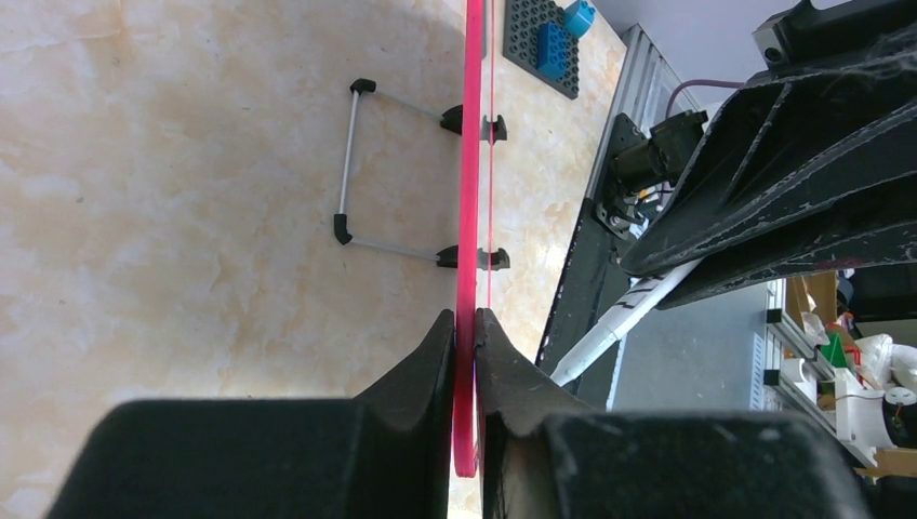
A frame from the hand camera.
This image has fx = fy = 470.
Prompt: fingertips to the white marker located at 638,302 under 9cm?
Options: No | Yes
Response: Yes

